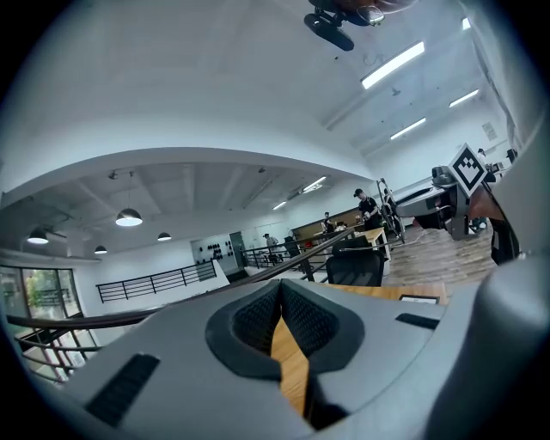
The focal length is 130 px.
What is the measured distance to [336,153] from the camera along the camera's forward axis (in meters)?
2.67

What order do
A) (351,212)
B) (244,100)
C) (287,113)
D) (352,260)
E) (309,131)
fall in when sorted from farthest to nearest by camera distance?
(351,212) > (309,131) > (287,113) > (244,100) > (352,260)

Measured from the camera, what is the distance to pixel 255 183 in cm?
504.8

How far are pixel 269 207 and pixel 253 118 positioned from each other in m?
5.51

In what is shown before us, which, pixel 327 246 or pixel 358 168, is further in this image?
pixel 358 168

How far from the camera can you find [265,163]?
1.57 meters

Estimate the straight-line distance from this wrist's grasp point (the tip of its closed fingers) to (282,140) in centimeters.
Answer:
190.8

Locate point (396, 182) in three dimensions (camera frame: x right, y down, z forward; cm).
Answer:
(445.6, -130.3, 375.4)

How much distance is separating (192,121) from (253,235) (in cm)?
562.2

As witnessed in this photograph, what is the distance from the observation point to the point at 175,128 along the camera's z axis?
2.856 ft

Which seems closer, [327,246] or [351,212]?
[327,246]

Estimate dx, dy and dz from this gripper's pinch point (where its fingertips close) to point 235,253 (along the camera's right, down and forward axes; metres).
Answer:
(-2.148, 1.762, 6.191)

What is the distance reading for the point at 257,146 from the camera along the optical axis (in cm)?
134.6

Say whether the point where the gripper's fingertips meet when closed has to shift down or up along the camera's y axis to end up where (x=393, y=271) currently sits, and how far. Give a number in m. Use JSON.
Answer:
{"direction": "down", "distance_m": 0.957}

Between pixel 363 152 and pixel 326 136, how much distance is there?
8.594 ft

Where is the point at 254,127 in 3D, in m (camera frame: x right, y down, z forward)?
(-0.281, -1.130, 1.430)

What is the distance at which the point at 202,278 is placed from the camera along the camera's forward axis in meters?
5.37

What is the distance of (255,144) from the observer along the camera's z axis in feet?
4.39

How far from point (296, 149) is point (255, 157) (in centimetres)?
71.8

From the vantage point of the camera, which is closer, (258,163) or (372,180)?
(258,163)

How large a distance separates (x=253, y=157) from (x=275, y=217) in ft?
18.33

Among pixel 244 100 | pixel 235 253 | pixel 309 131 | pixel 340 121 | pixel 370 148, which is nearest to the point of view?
pixel 244 100

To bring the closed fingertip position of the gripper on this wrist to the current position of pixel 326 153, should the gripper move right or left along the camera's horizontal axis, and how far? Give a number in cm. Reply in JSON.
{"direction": "right", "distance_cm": 95.3}

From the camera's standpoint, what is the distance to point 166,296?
3869 millimetres

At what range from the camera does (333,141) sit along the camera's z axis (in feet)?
9.38

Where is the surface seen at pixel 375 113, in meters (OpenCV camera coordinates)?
(2.696, -2.859, 2.443)

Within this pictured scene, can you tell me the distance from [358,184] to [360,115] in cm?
288.7
